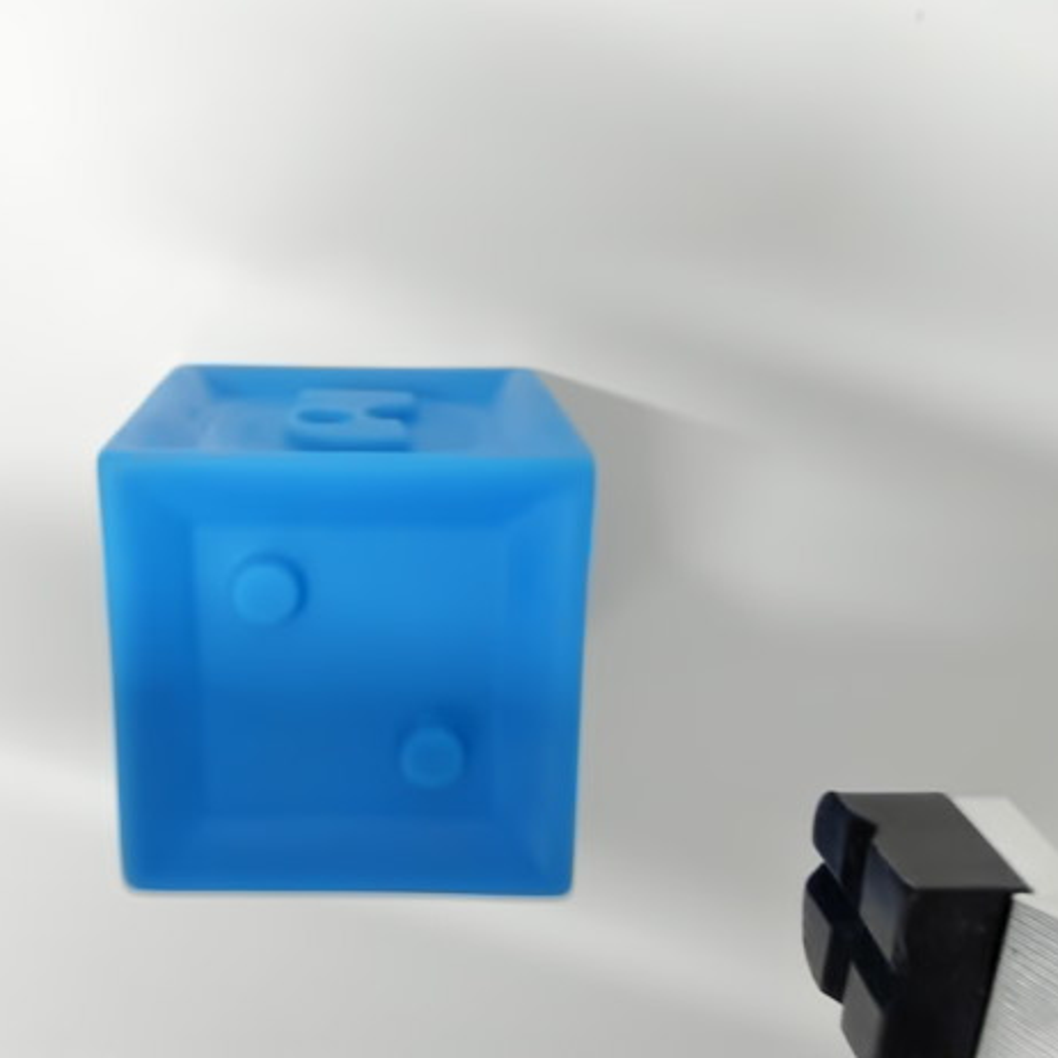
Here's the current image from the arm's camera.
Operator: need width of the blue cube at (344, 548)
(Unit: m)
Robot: 0.05 m
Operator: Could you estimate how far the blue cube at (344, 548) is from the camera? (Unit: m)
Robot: 0.13 m
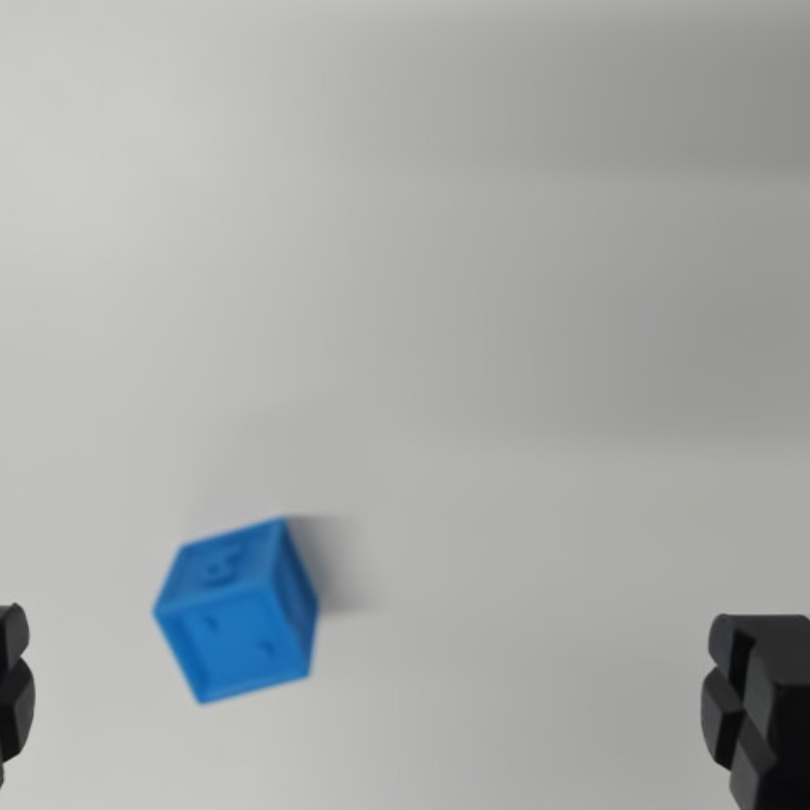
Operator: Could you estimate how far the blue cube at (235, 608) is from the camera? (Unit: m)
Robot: 0.37 m
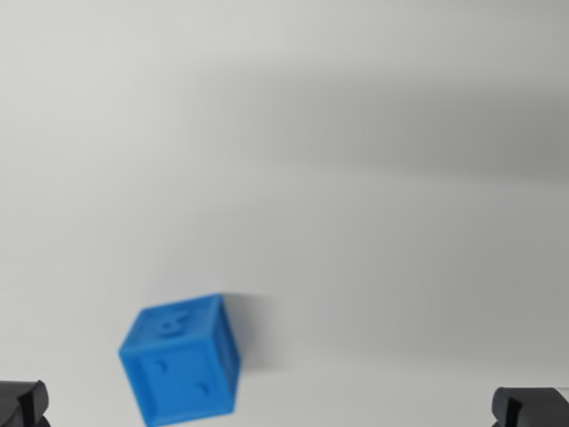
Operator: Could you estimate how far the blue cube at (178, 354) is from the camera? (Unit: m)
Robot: 0.31 m
